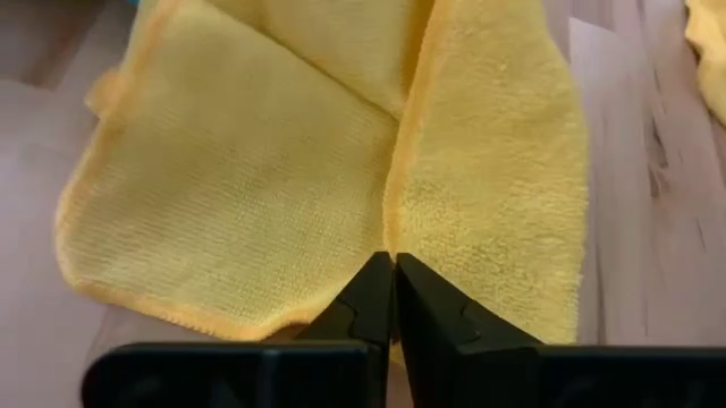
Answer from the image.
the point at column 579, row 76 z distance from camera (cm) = 20.0
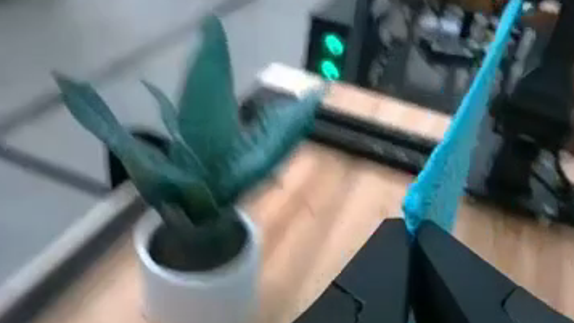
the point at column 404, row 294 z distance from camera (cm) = 7.0
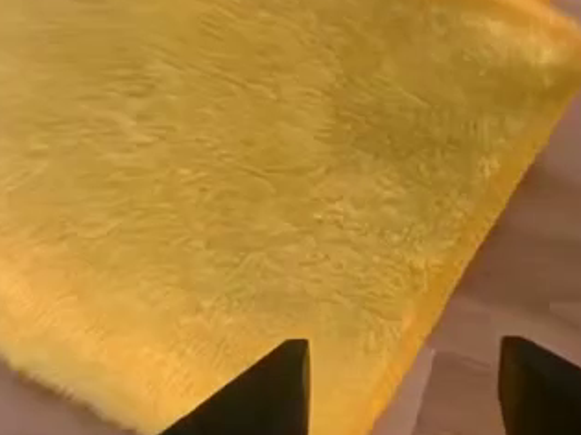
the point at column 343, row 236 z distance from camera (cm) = 15.3
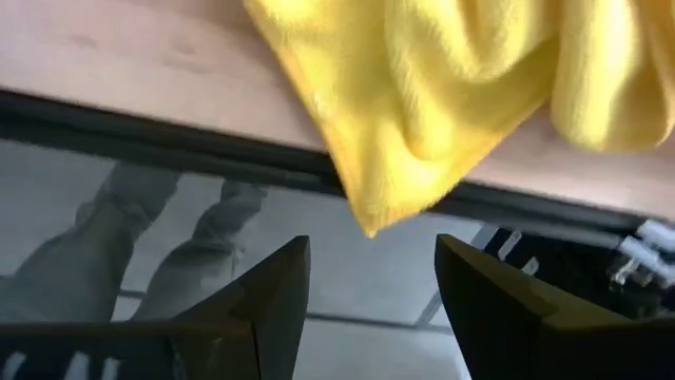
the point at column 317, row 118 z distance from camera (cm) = 12.0
